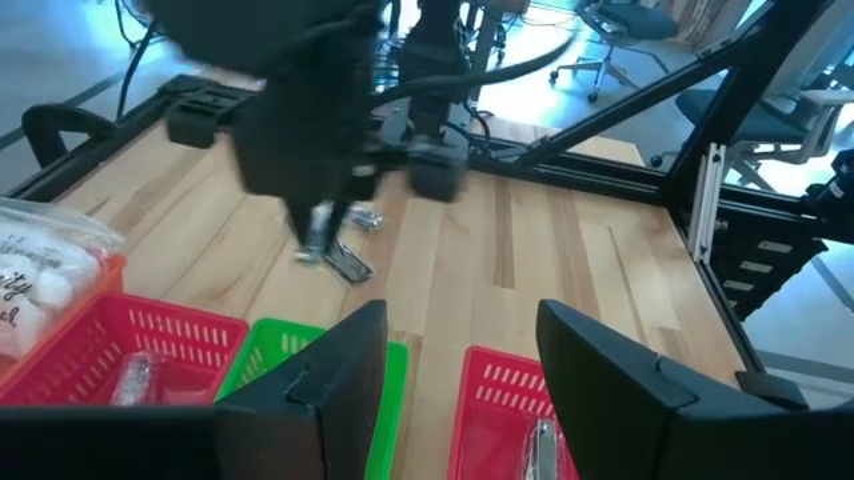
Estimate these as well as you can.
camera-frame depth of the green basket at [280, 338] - 12.5 in
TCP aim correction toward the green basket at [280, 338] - Left: 4.7 in, down: 4.6 in
